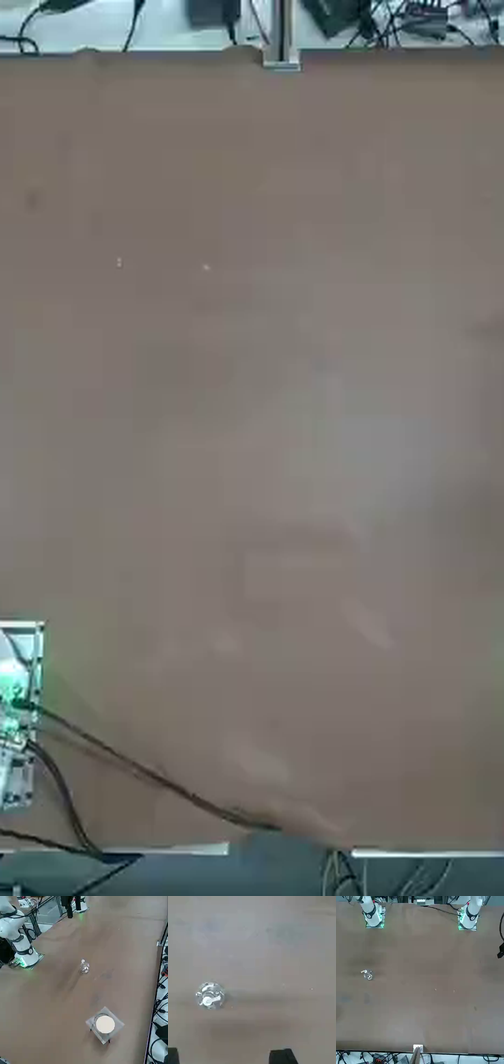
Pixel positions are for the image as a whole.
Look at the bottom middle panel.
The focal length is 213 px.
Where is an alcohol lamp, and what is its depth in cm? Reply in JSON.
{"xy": [210, 995], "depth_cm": 60.2}
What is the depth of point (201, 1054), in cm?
63.2
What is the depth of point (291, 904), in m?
0.577
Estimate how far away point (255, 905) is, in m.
0.575
